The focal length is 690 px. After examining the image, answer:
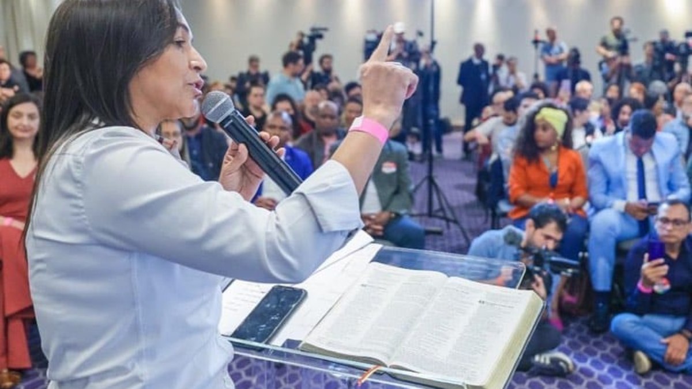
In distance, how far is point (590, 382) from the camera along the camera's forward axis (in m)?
2.72

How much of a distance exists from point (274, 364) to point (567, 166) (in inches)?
113

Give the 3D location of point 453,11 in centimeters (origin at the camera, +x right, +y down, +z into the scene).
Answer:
(176, -299, 1132)

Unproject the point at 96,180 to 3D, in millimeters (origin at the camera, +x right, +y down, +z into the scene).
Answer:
(-259, -15, 718)

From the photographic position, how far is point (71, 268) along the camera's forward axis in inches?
30.1

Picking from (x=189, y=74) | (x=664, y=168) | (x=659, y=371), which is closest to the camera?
(x=189, y=74)

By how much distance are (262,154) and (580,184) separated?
303 centimetres

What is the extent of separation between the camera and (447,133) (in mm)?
10250

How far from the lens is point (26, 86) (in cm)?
618

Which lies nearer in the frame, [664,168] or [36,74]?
[664,168]

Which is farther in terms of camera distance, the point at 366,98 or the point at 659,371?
the point at 659,371

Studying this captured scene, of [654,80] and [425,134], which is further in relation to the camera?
[654,80]

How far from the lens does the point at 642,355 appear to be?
2.81 m

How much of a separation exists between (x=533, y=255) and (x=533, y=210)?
44 centimetres

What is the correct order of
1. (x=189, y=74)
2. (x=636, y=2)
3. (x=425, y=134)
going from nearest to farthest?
(x=189, y=74) → (x=425, y=134) → (x=636, y=2)

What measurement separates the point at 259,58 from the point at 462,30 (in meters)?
3.45

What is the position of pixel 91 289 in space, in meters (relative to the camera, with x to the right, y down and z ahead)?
(-0.28, 0.11, 0.77)

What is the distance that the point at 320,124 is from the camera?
4.22 m

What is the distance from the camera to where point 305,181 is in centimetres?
75

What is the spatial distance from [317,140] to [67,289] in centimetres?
348

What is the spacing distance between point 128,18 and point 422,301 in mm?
618

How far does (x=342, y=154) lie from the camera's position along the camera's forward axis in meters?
0.79

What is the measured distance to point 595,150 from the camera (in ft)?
12.0
